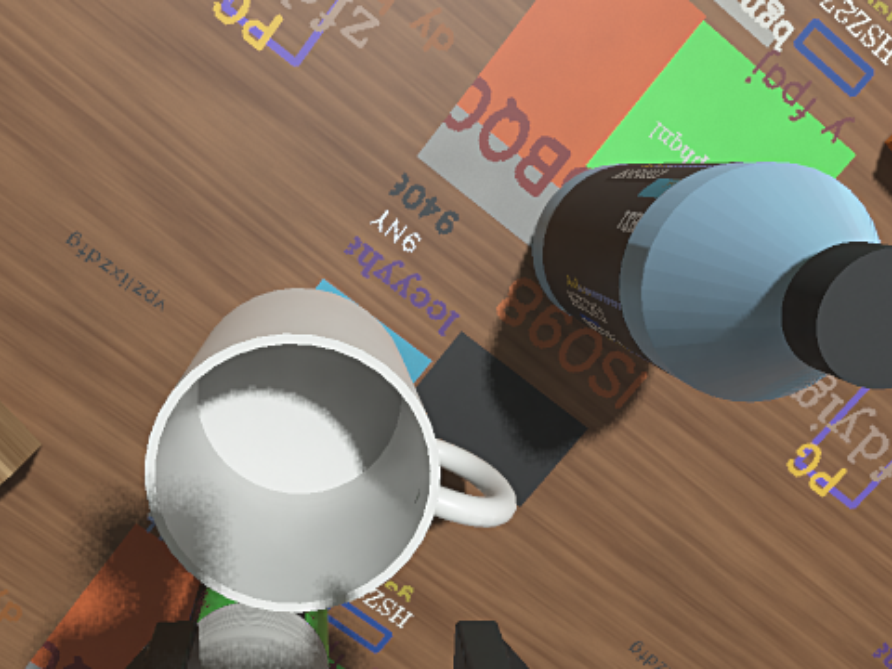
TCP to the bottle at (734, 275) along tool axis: 6.6 centimeters.
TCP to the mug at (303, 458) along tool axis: 18.9 centimeters.
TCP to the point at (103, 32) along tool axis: 19.8 centimeters.
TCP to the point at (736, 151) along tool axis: 19.9 centimeters.
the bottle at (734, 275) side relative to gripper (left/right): Right.
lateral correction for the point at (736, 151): Right 16.1 centimeters.
